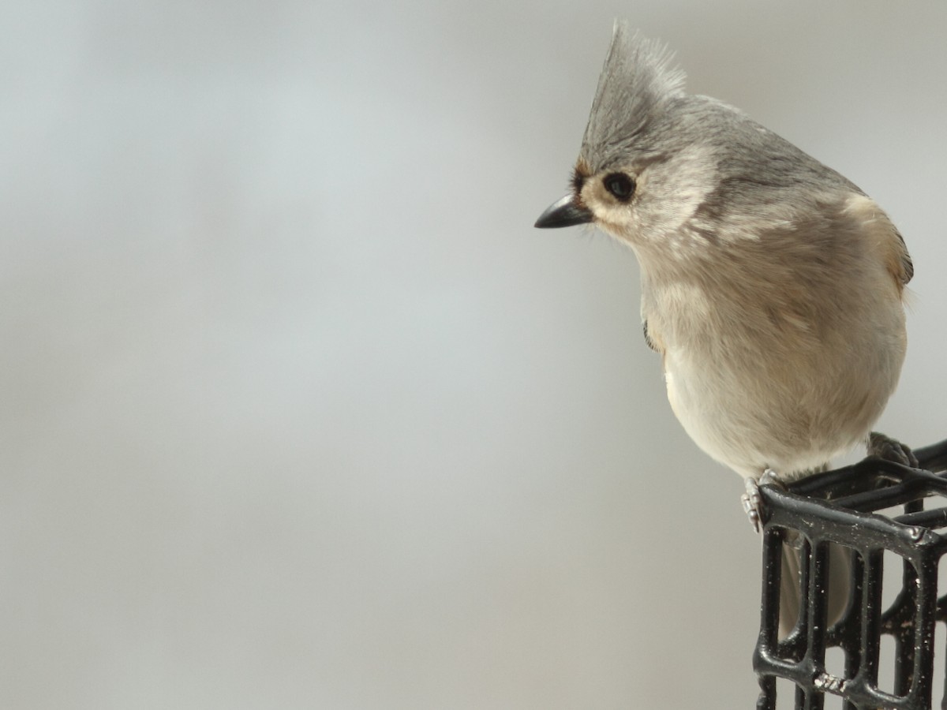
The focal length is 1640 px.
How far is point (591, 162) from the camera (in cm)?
31.5
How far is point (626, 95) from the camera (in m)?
0.30
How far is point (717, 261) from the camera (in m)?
0.30
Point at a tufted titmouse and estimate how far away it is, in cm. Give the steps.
Location: (744, 278)
Edges: (616, 27), (844, 599)
Size in the image = √((844 − 616)² + (599 − 27)²) = 616 px
Real size ≈ 11.5 cm
Distance = focal length × real size / size in the image = 1640 × 11.5 / 616 = 30.6 cm
